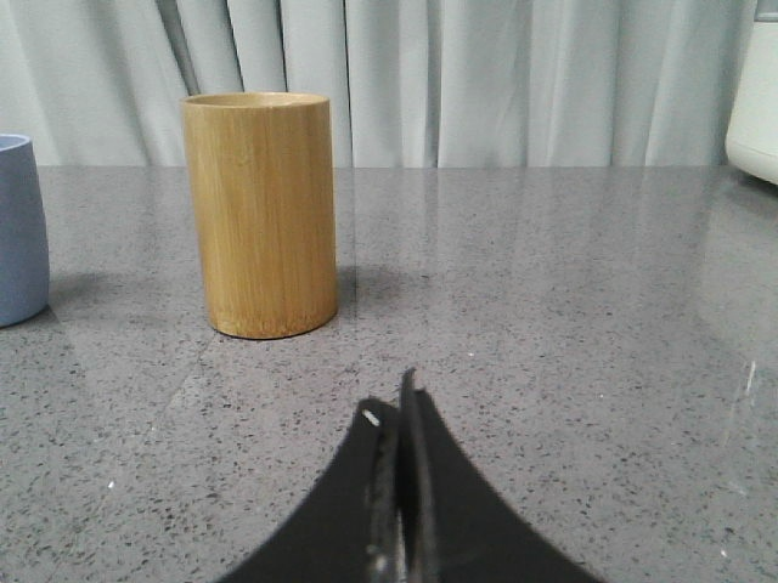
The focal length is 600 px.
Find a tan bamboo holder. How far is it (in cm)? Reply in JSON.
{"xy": [258, 146], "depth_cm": 30.4}
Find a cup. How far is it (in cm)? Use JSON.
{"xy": [22, 221], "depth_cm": 35.1}
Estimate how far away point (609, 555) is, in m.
0.202
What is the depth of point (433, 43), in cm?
69.9
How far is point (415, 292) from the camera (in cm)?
40.5
